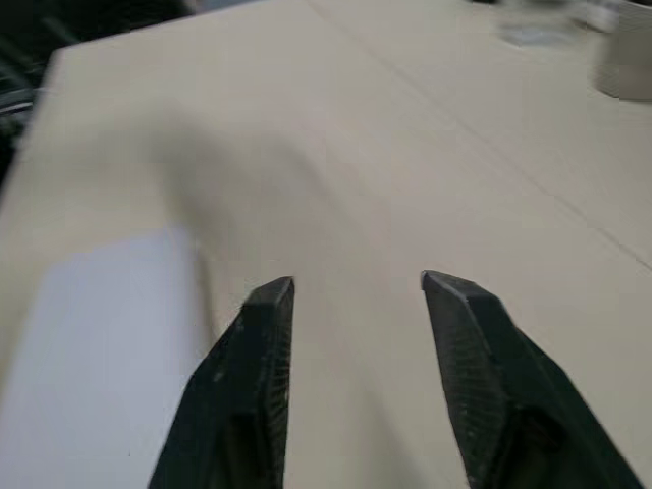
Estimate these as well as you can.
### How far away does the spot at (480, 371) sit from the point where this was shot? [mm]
66mm

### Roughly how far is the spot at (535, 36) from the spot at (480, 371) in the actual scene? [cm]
44.4cm

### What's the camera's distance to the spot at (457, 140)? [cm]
29.9cm

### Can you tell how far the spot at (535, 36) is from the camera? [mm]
397mm

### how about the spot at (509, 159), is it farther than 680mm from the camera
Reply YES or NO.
NO

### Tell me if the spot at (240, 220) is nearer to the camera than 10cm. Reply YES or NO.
NO

